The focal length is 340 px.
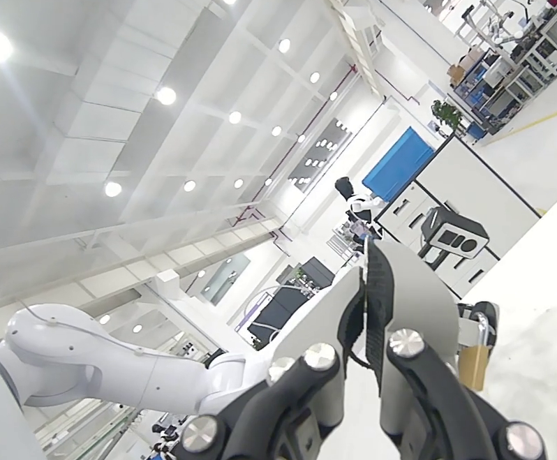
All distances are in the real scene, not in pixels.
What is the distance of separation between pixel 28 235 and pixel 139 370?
410.0cm

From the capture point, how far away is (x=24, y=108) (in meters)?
3.094

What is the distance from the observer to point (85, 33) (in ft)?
9.984

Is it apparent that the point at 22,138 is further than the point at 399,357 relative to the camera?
Yes

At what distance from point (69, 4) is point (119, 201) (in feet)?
7.310

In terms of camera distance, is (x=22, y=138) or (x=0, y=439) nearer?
(x=0, y=439)

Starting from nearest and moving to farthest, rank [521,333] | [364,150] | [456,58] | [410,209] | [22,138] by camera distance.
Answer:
1. [521,333]
2. [410,209]
3. [22,138]
4. [456,58]
5. [364,150]

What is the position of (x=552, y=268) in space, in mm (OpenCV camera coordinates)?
(355, 46, 369)

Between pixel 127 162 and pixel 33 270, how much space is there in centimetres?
160.8

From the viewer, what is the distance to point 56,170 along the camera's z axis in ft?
11.781

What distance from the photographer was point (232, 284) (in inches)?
242.53

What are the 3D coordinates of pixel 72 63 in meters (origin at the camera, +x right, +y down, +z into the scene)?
(-1.667, -1.367, 3.131)

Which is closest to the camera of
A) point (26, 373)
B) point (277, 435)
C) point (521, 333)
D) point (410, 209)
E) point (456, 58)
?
point (277, 435)

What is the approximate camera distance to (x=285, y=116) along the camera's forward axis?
6105 millimetres

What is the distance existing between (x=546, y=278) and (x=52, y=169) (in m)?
4.033

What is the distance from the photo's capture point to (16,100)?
3008 mm

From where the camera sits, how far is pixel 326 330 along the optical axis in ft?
0.313

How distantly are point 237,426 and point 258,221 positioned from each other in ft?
20.916

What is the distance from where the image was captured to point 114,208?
4577mm

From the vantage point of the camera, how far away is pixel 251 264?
5.993 m

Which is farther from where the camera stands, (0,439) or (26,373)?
(26,373)

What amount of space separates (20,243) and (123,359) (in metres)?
4.102

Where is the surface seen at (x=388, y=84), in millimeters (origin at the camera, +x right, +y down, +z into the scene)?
(1930, -2549, 5781)
